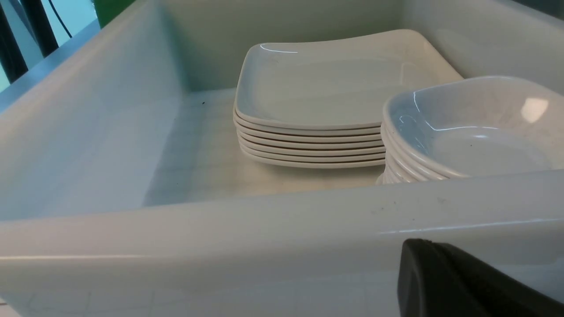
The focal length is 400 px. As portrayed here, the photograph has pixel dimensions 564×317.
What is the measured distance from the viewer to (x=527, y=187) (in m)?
0.143

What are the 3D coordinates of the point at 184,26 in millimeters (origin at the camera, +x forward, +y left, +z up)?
(555, 138, 191)

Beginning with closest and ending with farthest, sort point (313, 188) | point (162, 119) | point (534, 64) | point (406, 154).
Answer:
point (406, 154)
point (534, 64)
point (313, 188)
point (162, 119)

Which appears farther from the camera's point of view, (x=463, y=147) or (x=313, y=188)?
(x=313, y=188)

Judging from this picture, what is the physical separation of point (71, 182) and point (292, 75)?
280 millimetres

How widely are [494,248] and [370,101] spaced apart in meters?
0.290

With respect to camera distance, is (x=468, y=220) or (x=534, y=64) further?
(x=534, y=64)

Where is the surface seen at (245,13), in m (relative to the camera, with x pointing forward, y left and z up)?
(0.551, 0.053, 0.208)

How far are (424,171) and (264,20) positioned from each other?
411 mm

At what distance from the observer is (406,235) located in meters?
0.132

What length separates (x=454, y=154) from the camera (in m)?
0.258

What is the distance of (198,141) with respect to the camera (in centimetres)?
47.4

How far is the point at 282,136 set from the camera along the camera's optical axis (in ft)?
1.190

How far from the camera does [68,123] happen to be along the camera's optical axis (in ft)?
0.938

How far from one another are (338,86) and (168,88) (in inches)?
8.91

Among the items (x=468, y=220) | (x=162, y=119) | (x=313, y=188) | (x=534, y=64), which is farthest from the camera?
(x=162, y=119)

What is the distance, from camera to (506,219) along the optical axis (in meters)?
0.133

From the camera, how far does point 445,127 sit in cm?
28.0

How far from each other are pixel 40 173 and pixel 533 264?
26.4 cm

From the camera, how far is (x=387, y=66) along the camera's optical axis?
1.561 feet

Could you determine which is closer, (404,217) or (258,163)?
(404,217)

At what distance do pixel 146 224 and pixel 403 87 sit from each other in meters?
0.352

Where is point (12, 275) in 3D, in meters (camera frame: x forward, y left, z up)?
(0.140, 0.095, -0.040)
